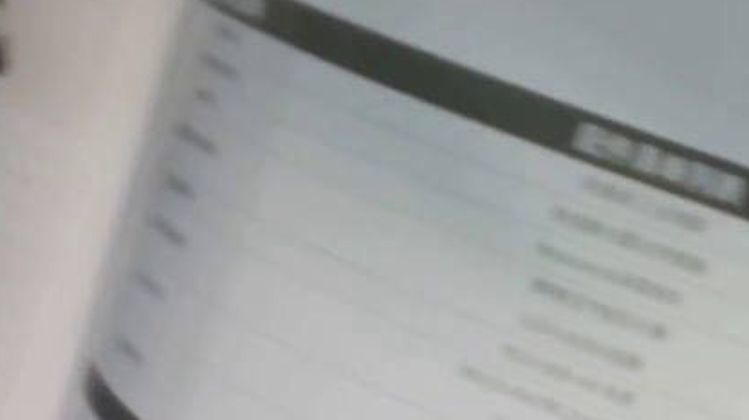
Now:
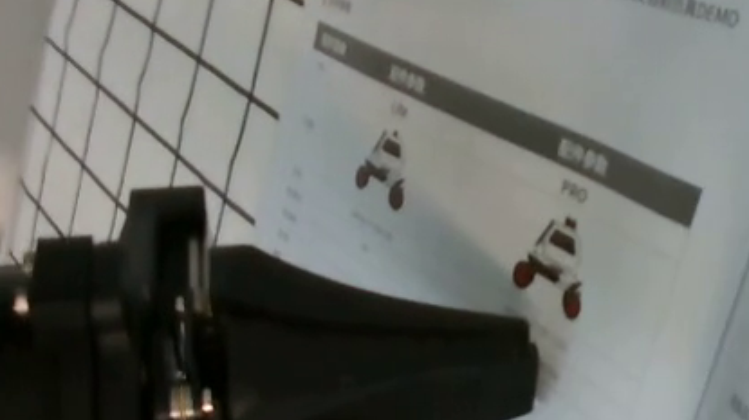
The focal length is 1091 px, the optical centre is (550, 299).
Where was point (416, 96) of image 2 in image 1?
out of view
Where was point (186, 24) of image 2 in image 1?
out of view
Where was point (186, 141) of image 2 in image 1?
out of view
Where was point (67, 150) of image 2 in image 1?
out of view
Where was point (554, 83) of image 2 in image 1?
out of view
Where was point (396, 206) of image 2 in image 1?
out of view
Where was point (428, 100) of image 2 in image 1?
out of view
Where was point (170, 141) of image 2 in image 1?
out of view
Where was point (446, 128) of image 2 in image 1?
out of view
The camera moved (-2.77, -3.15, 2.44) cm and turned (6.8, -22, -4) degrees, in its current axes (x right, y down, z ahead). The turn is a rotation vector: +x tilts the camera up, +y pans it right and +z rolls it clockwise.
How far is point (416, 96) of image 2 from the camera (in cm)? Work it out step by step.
Same point in image 1: out of view, so can't triangulate
Depth by eye: about 31.1 cm
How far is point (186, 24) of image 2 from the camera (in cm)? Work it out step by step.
Same point in image 1: out of view, so can't triangulate
Depth by eye: about 43.6 cm
